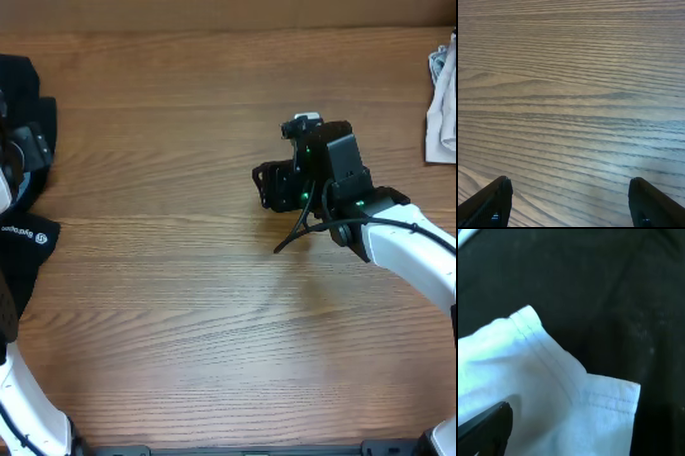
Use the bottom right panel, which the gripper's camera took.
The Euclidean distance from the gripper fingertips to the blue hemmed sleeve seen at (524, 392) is 4.3 centimeters.
